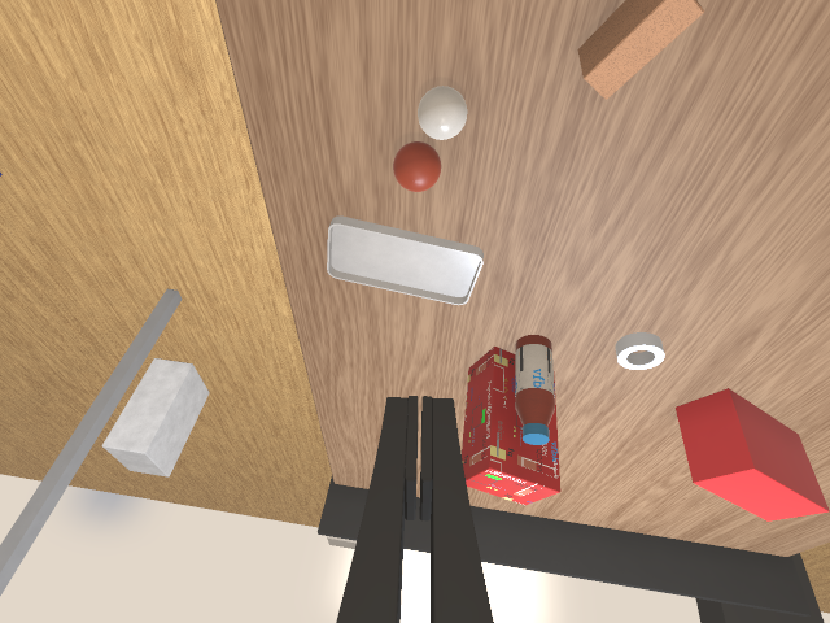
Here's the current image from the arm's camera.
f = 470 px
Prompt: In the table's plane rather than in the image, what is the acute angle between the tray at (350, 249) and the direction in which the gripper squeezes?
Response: about 9 degrees

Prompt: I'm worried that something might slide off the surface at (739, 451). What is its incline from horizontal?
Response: about 90 degrees

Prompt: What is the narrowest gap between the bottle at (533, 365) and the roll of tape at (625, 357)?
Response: about 7.8 centimetres

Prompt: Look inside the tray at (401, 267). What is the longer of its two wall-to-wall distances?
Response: about 16.5 centimetres

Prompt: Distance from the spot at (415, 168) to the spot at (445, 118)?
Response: about 5.0 centimetres

